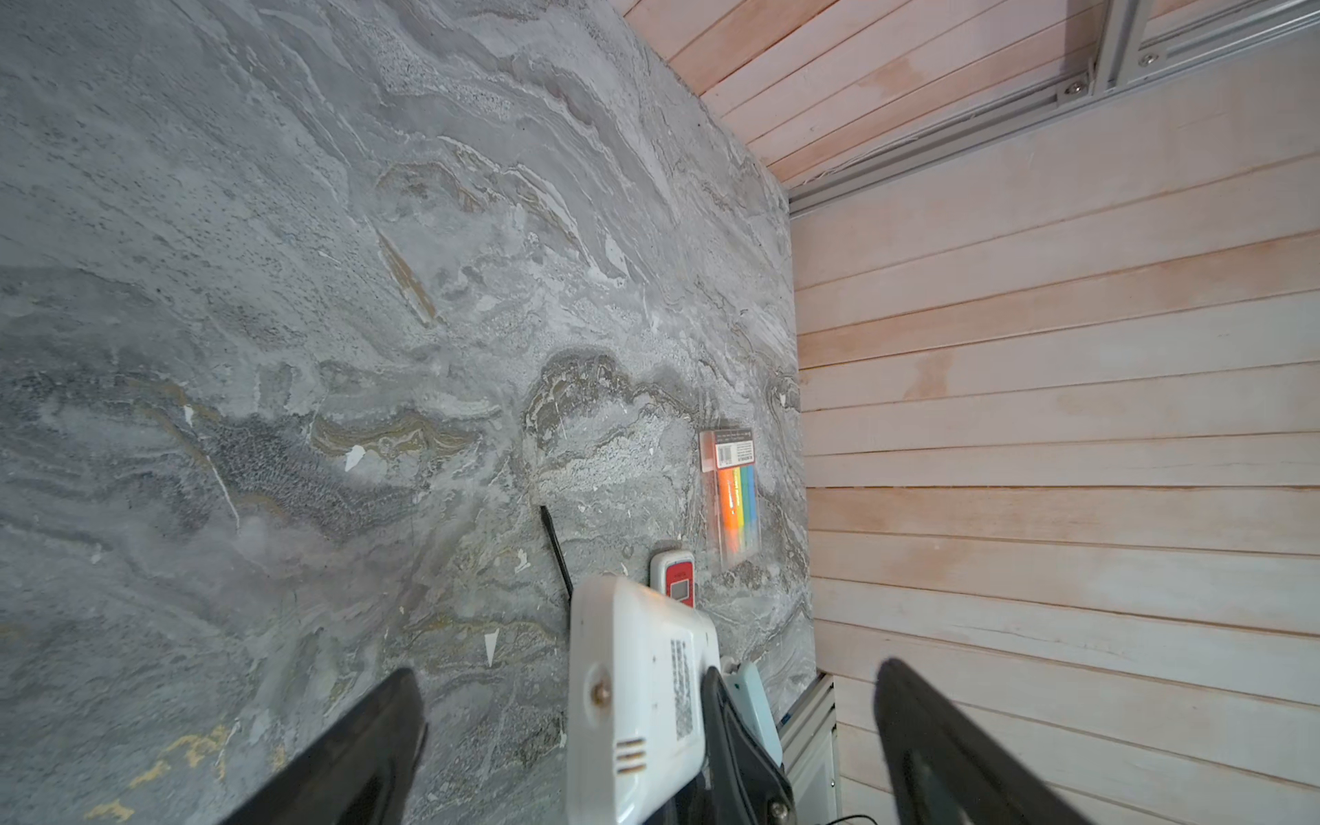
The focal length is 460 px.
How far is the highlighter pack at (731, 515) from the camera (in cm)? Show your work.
Real size ~ 13.6 cm
Opposite edges: (727, 429), (734, 565)
Size in pixels = sqrt((734 - 727)**2 + (565 - 429)**2) = 136 px
Distance from the camera = focal length * real size / size in pixels = 460 * 13.6 / 136 = 46.0 cm
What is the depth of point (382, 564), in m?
0.238
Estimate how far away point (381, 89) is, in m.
0.253
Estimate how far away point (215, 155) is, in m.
0.198
